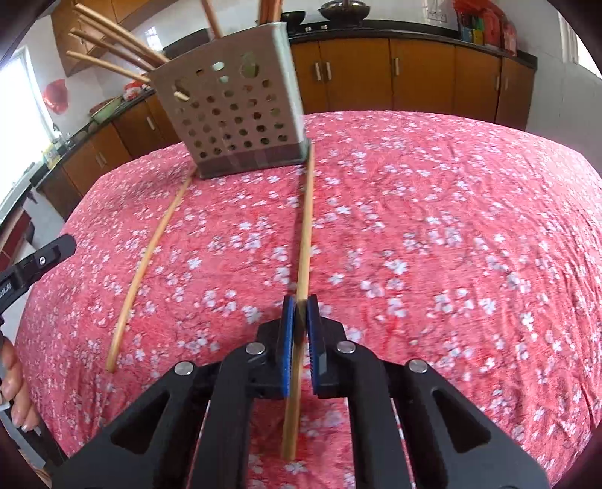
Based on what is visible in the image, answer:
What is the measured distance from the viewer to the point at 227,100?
0.175 meters

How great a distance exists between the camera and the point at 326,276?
143 millimetres

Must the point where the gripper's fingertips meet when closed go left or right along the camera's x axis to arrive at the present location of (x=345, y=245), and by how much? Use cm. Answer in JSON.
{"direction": "right", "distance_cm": 2.9}

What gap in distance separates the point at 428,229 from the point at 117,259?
0.298 metres

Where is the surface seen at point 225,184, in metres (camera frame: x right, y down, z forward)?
(-0.079, -0.064, 0.233)

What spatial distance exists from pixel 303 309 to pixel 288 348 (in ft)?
0.147

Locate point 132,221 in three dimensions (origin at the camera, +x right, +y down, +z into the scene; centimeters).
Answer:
(-21.1, -2.9, 23.6)

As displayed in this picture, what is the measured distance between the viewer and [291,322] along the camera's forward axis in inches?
3.88

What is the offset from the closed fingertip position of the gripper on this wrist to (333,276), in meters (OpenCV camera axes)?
(0.019, -0.017, 0.012)

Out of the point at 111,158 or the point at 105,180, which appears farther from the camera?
the point at 111,158

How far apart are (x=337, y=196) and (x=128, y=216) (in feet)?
0.870

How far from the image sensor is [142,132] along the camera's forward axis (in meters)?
1.253

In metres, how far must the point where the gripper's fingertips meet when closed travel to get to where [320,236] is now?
0.056

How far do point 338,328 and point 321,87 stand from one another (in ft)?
4.415

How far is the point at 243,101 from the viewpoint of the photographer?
0.176 metres

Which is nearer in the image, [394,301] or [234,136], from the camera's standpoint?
[394,301]

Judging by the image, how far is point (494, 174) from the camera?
17.5cm

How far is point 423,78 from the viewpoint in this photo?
937 millimetres

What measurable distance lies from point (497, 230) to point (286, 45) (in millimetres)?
238

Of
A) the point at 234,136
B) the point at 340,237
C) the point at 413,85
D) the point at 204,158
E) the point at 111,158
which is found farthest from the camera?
the point at 111,158

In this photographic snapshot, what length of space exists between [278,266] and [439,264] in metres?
0.107

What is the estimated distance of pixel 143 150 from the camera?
137.7 centimetres

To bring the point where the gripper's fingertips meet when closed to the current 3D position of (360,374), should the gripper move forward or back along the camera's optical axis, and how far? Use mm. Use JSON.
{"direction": "back", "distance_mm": 66}

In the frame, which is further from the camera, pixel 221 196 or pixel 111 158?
pixel 111 158

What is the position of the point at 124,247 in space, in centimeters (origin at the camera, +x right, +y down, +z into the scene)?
(-19.8, 0.4, 20.7)

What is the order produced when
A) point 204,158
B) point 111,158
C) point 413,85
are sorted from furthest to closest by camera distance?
point 111,158, point 413,85, point 204,158

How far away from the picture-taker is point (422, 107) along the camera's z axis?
109.0 cm
